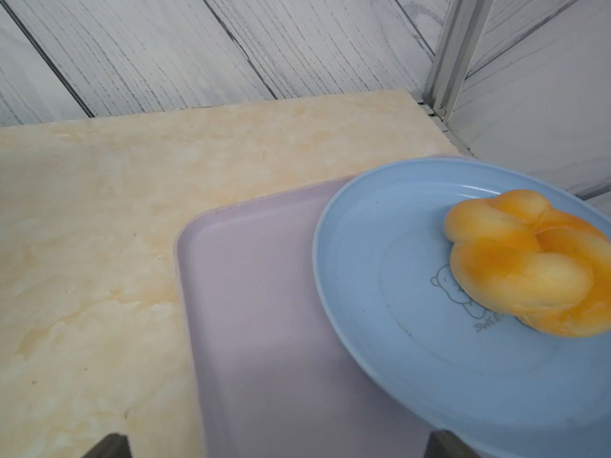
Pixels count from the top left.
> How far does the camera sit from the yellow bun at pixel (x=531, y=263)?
The yellow bun at pixel (x=531, y=263) appears at a camera distance of 171 millimetres.
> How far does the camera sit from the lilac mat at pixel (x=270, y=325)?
The lilac mat at pixel (x=270, y=325) appears at a camera distance of 181 millimetres.
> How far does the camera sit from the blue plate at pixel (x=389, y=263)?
The blue plate at pixel (x=389, y=263) appears at a camera distance of 209 millimetres.
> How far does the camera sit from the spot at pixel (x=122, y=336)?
The spot at pixel (x=122, y=336) appears at a camera distance of 172 millimetres.
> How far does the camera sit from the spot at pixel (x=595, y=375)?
The spot at pixel (x=595, y=375) appears at a camera distance of 166 millimetres.
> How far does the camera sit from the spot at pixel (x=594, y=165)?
The spot at pixel (x=594, y=165) appears at a camera distance of 291 millimetres.
